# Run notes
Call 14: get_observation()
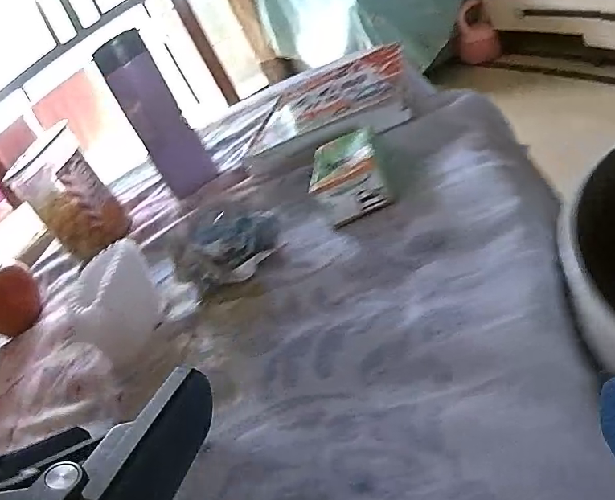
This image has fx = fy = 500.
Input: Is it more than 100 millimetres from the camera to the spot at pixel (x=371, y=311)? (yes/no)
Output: Yes.
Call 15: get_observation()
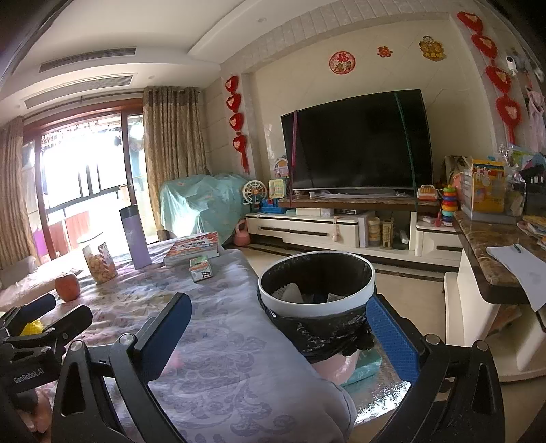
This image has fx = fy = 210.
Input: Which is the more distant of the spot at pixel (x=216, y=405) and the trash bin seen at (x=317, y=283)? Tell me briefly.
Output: The trash bin seen at (x=317, y=283), I'd say.
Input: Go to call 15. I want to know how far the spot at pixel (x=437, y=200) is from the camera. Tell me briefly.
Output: 1001 millimetres from the camera.
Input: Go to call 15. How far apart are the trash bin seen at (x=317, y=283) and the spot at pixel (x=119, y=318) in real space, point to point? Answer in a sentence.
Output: That's roughly 421 millimetres.
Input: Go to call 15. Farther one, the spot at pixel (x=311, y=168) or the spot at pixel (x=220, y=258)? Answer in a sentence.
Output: That's the spot at pixel (x=311, y=168).
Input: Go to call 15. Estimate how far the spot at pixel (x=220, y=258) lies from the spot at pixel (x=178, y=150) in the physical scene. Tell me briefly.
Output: Straight line: 2396 millimetres.
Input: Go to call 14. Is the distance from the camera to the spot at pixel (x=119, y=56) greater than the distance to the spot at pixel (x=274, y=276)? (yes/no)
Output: Yes.
